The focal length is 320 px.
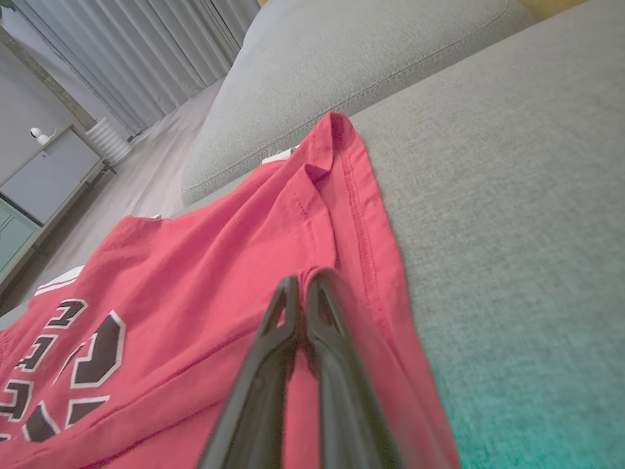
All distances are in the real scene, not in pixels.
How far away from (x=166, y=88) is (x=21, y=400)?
3800 mm

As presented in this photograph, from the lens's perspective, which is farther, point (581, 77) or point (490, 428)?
point (581, 77)

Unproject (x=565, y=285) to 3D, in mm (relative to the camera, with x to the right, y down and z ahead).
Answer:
(80, 16, 101)

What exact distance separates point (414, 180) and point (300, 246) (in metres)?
0.068

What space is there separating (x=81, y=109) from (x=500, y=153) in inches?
140.10

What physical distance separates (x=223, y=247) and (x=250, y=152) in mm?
305

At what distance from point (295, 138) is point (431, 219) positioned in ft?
1.104

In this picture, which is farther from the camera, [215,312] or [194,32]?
[194,32]

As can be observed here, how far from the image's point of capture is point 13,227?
5.985 feet

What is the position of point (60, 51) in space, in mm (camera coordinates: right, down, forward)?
(-2463, -1791, 3075)

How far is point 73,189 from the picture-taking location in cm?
229.8

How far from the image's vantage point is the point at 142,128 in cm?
360.6

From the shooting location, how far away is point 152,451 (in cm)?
11.4

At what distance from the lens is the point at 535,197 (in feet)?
0.424

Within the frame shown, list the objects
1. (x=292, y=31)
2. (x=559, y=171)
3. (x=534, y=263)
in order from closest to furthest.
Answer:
(x=534, y=263)
(x=559, y=171)
(x=292, y=31)

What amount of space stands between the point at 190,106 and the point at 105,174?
1017mm

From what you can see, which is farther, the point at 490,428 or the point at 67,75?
the point at 67,75

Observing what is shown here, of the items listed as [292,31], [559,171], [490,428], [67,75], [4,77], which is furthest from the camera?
[67,75]

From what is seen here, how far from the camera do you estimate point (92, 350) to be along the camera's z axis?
172 millimetres

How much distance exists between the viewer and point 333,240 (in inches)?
6.13

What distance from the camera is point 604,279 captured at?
3.83 inches

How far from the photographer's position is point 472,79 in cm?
22.7

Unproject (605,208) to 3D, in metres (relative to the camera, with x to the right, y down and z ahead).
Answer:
(0.102, -0.009, 0.113)
